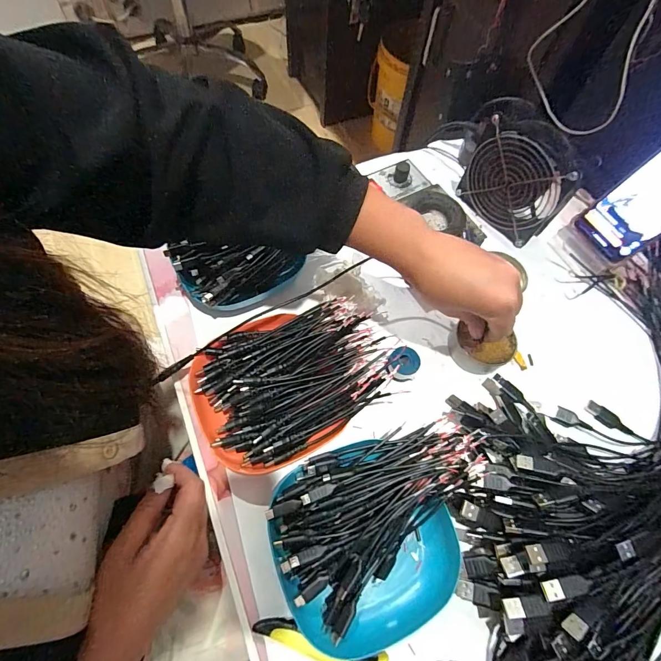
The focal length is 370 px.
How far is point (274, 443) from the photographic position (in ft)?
1.049

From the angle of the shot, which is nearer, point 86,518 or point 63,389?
point 86,518

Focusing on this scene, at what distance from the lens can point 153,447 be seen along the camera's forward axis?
41.6 cm

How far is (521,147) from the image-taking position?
403mm

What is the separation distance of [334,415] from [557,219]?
1.309 ft

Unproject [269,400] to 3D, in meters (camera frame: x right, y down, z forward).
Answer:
(-0.054, 0.062, 0.331)

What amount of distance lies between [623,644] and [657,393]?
24.8cm

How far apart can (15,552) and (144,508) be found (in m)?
0.094

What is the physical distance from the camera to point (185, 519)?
0.949 ft

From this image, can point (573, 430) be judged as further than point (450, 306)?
Yes

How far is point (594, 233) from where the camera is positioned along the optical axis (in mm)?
452

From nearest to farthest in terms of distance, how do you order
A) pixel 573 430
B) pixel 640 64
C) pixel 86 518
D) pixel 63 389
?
pixel 86 518 → pixel 63 389 → pixel 573 430 → pixel 640 64

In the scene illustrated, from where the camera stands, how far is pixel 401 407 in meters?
0.375

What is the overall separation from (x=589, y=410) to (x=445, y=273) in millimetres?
232

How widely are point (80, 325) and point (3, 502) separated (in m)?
0.132

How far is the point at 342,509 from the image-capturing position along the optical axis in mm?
297

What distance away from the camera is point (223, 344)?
360 mm

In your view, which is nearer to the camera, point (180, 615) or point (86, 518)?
point (86, 518)

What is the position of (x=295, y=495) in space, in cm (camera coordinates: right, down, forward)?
(-2.9, 13.4, 30.2)

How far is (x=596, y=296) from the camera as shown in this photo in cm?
44.7

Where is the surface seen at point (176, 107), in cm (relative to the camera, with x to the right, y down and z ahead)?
(-10.2, -14.8, 24.7)

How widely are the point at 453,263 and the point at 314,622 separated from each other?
0.301m

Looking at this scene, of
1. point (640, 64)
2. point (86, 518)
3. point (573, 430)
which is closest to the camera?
point (86, 518)
